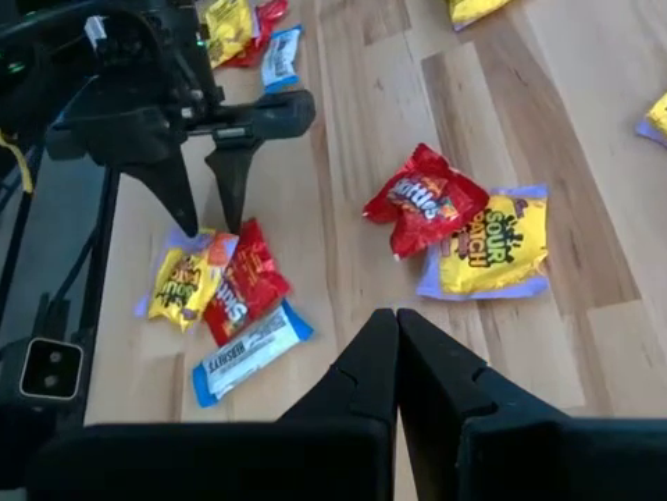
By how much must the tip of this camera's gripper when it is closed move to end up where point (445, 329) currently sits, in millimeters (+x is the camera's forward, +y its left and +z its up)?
(169, -53, -30)

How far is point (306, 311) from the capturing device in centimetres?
32.2

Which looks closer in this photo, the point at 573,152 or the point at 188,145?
the point at 573,152

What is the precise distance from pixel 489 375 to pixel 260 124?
25.0cm

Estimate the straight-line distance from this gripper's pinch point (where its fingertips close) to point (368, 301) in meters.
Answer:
0.197

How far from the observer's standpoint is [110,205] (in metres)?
0.456

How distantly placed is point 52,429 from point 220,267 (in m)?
0.191

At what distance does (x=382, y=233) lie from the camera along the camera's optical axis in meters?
0.321

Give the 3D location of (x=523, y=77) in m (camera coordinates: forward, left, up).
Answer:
(0.324, -0.140, 0.127)

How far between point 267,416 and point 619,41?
1.164 ft

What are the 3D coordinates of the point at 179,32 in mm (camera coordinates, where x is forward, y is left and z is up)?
(281, 94, 134)

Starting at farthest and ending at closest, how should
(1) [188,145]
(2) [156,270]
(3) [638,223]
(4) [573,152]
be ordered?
1. (1) [188,145]
2. (2) [156,270]
3. (4) [573,152]
4. (3) [638,223]

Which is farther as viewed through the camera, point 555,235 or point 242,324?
point 242,324

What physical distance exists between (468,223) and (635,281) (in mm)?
99

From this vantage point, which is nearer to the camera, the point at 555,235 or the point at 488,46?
the point at 555,235

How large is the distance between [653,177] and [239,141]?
0.858ft

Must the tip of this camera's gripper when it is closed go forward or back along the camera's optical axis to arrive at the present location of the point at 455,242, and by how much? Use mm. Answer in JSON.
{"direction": "forward", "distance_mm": 174}

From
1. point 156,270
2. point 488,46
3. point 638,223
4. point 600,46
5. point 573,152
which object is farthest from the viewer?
point 156,270

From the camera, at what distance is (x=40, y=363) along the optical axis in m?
0.348

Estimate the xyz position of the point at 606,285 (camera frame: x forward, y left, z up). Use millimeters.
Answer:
(249, -156, -20)

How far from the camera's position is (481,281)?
26.8 cm

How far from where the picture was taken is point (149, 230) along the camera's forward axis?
42.0cm

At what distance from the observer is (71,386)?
362 mm

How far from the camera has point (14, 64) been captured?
634 millimetres

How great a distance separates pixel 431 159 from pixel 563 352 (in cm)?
15.0

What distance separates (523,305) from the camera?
0.264 m

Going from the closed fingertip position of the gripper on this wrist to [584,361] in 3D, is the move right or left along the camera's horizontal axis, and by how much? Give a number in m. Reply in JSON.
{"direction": "right", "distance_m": 0.121}
